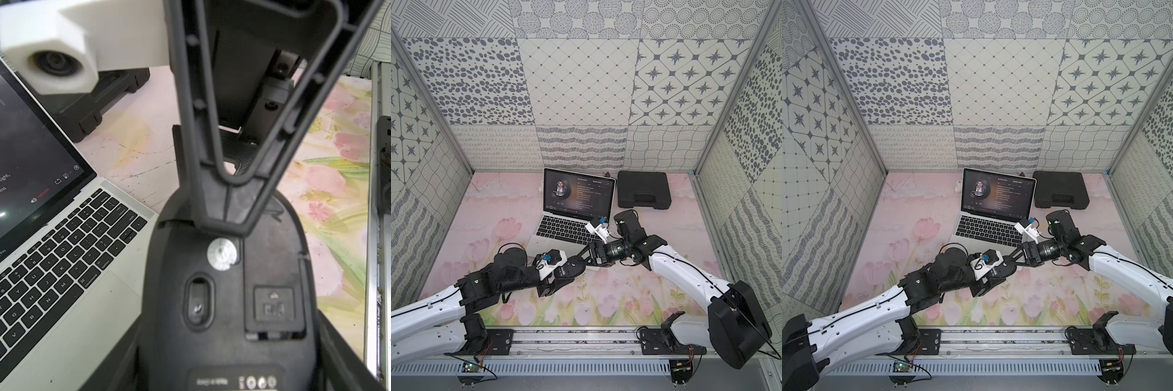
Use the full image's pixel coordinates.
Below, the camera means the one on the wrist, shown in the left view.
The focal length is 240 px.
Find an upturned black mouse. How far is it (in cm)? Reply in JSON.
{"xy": [224, 295], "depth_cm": 7.4}
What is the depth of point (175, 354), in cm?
6.7
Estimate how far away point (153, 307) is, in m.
0.072
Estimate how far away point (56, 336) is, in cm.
24.5
